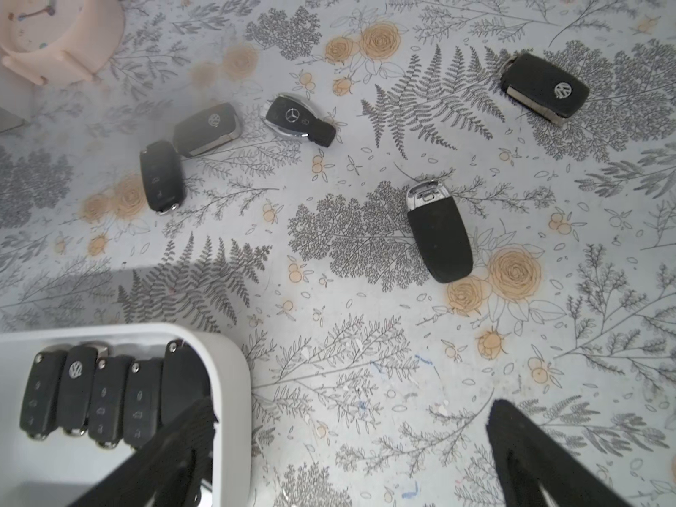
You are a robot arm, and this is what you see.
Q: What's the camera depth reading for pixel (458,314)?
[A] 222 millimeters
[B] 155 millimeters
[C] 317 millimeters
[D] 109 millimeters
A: A
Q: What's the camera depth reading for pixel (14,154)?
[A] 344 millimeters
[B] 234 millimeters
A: A
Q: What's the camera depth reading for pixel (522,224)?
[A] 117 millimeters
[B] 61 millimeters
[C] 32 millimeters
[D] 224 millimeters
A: D
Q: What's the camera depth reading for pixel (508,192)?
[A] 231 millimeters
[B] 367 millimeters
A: A
